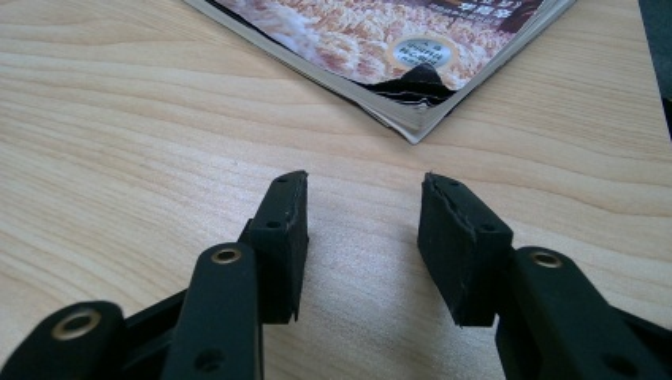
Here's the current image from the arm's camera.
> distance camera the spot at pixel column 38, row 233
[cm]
11.1 cm
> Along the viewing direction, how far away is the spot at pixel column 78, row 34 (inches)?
6.8 in
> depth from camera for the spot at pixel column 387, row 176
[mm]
124 mm
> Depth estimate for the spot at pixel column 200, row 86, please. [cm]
15.1 cm
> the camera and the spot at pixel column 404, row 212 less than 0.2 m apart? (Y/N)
Y
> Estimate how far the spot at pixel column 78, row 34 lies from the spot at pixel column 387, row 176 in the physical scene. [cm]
17.3 cm
